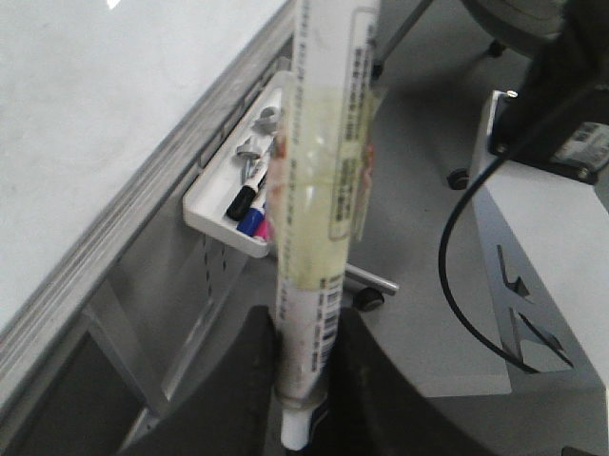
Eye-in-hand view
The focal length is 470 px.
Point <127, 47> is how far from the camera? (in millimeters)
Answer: 229
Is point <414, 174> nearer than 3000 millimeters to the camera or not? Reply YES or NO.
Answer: YES.
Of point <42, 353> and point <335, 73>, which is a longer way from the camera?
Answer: point <42, 353>
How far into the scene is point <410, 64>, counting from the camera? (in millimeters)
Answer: 1757
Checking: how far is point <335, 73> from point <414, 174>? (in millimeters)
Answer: 1423
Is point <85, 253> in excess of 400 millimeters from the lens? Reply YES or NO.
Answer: NO.
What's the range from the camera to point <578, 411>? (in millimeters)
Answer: 417
